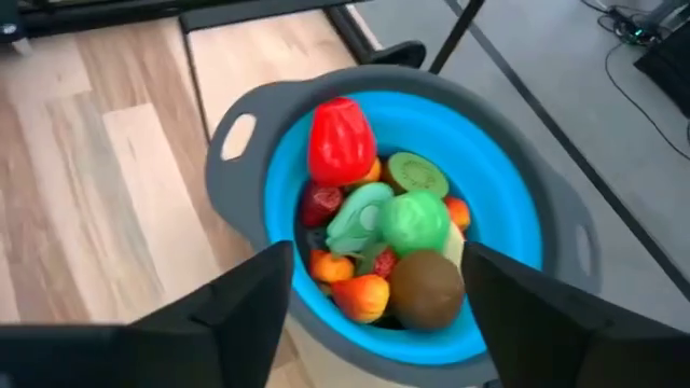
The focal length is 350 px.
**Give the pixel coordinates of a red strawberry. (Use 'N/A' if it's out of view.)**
(342, 141)

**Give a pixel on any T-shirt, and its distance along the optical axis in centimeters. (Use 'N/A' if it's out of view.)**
N/A

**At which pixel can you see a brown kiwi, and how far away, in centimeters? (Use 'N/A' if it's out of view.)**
(428, 288), 20.7 cm

